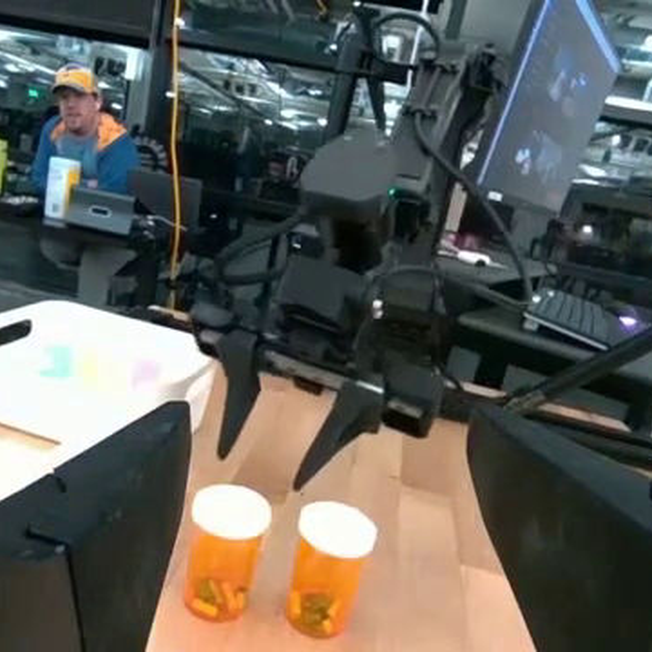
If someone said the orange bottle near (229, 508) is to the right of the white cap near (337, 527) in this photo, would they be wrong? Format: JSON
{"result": "yes"}
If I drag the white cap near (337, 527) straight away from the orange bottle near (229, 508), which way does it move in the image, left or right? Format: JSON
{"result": "right"}
